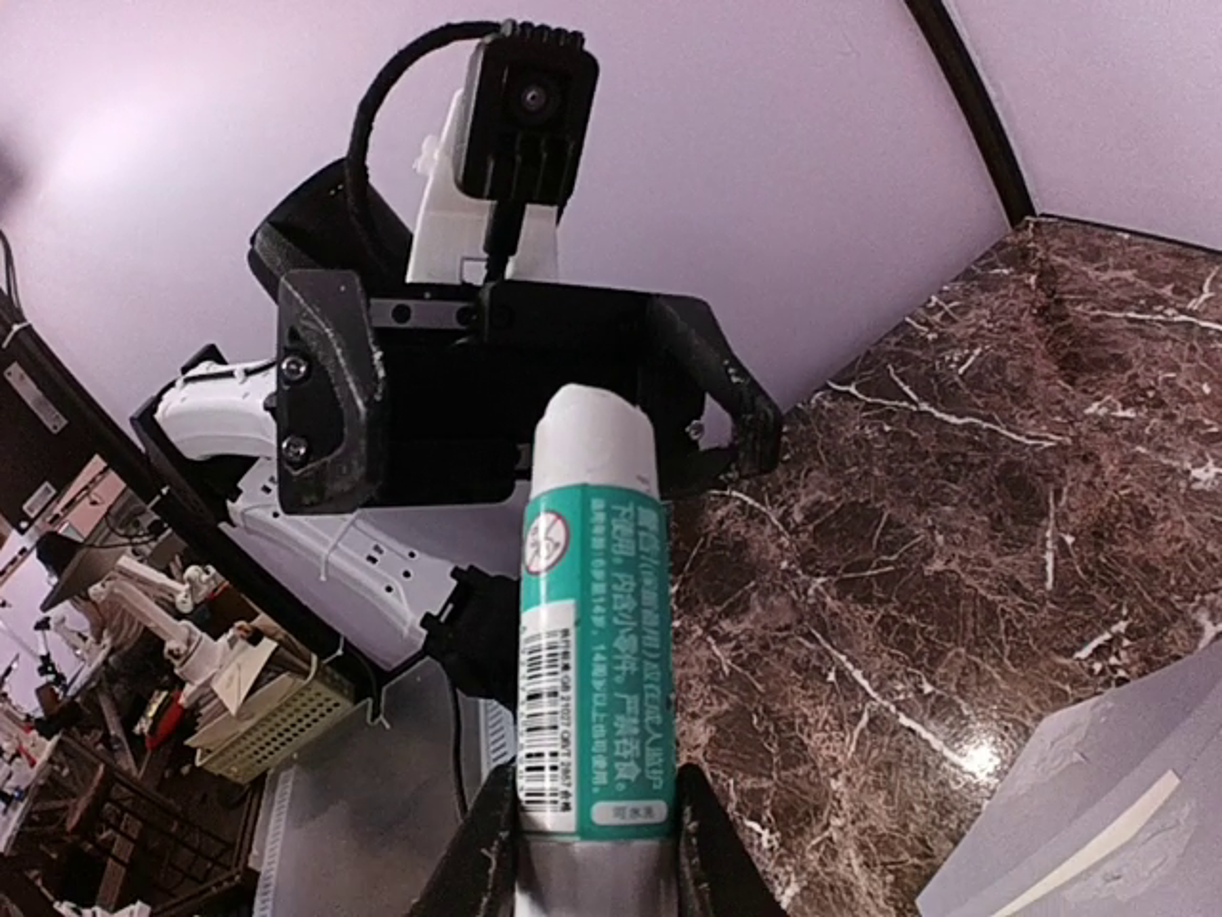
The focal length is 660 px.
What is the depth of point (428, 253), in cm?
20.5
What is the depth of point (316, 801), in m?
0.65
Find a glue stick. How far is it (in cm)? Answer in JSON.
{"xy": [596, 682], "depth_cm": 8.2}
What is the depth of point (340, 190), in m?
0.23
